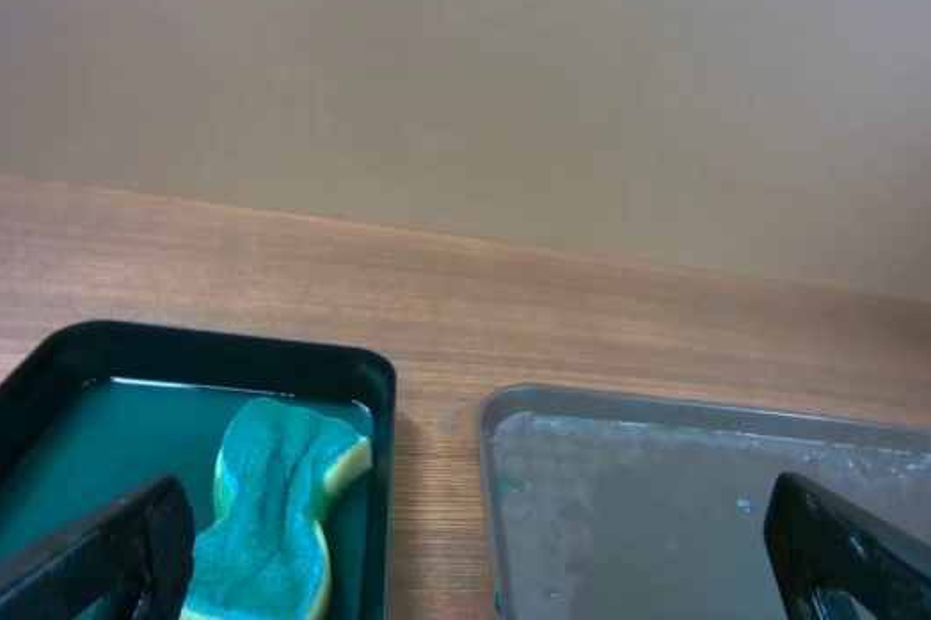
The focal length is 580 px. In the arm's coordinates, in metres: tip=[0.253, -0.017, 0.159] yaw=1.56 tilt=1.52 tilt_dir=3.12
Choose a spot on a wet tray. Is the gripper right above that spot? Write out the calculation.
Wet tray: at (631, 476)
Spot straight below the gripper: below the picture
Gap right in the picture ≈ 0.129 m
Gap up in the picture ≈ 0.189 m
Picture right, in the arm's axes = (cos(yaw), sin(yaw)) = (cos(1.56), sin(1.56)) = (0.011, 1.000)
Picture up, in the arm's axes = (-sin(yaw), cos(yaw)) = (-1.000, 0.011)
Move = gap right × picture right + gap up × picture up = 0.129 × (0.011, 1.000) + 0.189 × (-1.000, 0.011) = (-0.188, 0.131) m
New position = tip + move = (0.253, -0.017) + (-0.188, 0.131) = (0.065, 0.114) m
Distance to move = √((-0.188)² + 0.131²) = 0.229 m
Lined up (within 0.02 m)? 0.229 ≥ 0.02, so no
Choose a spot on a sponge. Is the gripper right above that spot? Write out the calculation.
Sponge: at (295, 453)
Spot straight below the gripper: below the picture
Gap right in the picture ≈ -0.061 m
Gap up in the picture ≈ 0.138 m
Picture right, in the arm's axes = (cos(yaw), sin(yaw)) = (cos(1.56), sin(1.56)) = (0.011, 1.000)
Picture up, in the arm's axes = (-sin(yaw), cos(yaw)) = (-1.000, 0.011)
Move = gap right × picture right + gap up × picture up = -0.061 × (0.011, 1.000) + 0.138 × (-1.000, 0.011) = (-0.139, -0.059) m
New position = tip + move = (0.253, -0.017) + (-0.139, -0.059) = (0.114, -0.076) m
Distance to move = √((-0.139)² + (-0.059)²) = 0.151 m
Lined up (within 0.02 m)? 0.151 ≥ 0.02, so no
